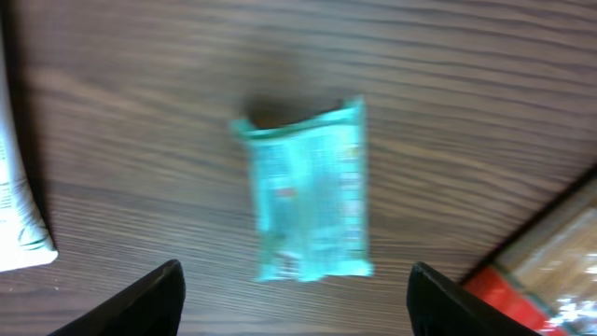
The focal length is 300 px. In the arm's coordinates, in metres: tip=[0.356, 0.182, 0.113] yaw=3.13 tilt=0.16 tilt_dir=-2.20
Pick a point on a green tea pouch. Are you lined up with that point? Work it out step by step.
Green tea pouch: at (308, 153)
Where the gripper would land: (281, 174)
Offset right in the picture ≈ 0.017 m
Offset up in the picture ≈ 0.013 m
Picture right, in the arm's axes = (cos(yaw), sin(yaw)) = (cos(3.13), sin(3.13)) = (-1.000, 0.012)
Picture up, in the arm's axes = (-sin(yaw), cos(yaw)) = (-0.012, -1.000)
Move = offset right × picture right + offset up × picture up = 0.017 × (-1.000, 0.012) + 0.013 × (-0.012, -1.000) = (-0.017, -0.013) m
New position = tip + move = (0.356, 0.182) + (-0.017, -0.013) = (0.339, 0.169) m
Length of the move = √((-0.017)² + (-0.013)²) = 0.021 m
Lined up (within 0.02 m)? 0.021 ≥ 0.02, so no
